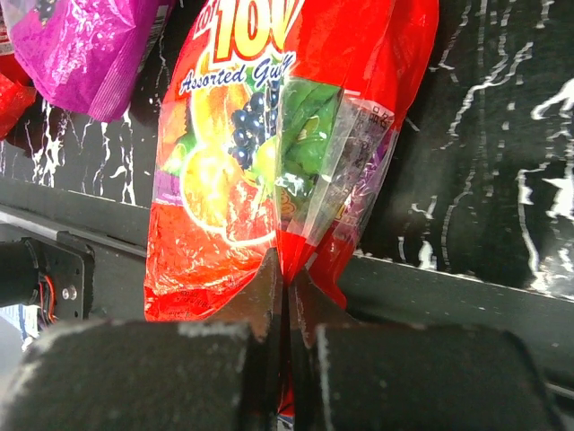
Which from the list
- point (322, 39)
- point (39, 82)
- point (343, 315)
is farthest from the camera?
point (39, 82)

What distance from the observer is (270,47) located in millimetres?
133

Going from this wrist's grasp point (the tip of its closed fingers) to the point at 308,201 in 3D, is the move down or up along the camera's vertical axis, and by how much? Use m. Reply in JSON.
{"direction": "up", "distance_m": 0.026}

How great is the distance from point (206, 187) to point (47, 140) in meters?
0.294

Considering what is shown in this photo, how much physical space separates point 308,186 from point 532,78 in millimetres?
99

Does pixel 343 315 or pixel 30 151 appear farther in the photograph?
pixel 30 151

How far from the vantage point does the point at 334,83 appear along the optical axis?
119 millimetres

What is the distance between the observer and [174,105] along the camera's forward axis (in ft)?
0.544

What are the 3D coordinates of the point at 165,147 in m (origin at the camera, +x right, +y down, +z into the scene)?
(-0.061, -0.035, 0.171)

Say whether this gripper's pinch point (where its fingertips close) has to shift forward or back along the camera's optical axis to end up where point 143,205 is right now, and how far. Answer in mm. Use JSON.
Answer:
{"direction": "forward", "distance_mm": 123}

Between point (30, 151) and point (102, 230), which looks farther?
point (30, 151)

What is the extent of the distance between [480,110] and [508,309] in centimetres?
8.3

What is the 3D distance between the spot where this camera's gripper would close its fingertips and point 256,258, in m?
0.013

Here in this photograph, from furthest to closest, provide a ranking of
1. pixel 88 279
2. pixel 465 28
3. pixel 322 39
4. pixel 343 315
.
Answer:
pixel 88 279
pixel 465 28
pixel 322 39
pixel 343 315

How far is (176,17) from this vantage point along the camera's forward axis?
24.4 cm

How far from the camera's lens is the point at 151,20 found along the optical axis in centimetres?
21.8

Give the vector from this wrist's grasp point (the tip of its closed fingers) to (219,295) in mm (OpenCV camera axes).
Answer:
(-31, 16, 13)

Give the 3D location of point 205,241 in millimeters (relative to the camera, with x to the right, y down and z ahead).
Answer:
(-39, 10, 162)

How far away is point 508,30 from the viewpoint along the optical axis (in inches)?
5.49

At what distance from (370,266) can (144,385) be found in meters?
0.154

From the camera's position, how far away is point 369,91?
12.0 centimetres

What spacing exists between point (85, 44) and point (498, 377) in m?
0.262

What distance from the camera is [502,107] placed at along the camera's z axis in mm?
142

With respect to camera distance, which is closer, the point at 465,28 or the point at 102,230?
the point at 465,28

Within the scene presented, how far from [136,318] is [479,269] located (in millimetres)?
245

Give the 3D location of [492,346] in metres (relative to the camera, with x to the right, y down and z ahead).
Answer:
(0.019, 0.012, 0.033)

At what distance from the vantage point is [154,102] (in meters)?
0.260
